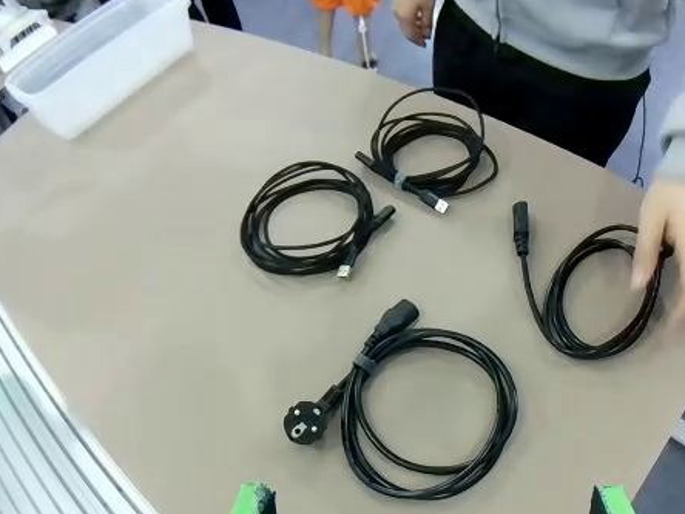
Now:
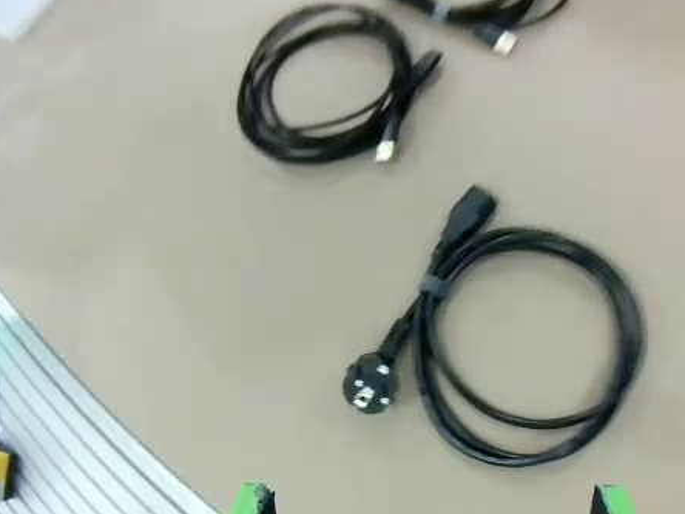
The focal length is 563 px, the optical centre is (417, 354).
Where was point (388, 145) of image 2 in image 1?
[345, 268]
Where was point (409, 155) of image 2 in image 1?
[361, 278]
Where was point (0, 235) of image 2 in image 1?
[25, 288]
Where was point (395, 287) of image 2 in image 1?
[336, 366]
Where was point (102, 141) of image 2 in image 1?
[129, 234]
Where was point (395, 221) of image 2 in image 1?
[343, 321]
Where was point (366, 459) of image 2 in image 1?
[294, 489]
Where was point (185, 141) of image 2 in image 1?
[196, 246]
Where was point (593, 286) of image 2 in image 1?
[484, 375]
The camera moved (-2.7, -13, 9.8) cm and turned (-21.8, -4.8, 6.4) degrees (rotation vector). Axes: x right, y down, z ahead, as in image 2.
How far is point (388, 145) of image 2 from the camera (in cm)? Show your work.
Same point in image 1: (345, 268)
Lens distortion: too large to triangulate
Depth by eye ≈ 39.5 cm
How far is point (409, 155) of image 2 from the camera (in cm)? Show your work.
Same point in image 1: (361, 278)
Lens distortion: too large to triangulate
Depth by eye ≈ 40.4 cm
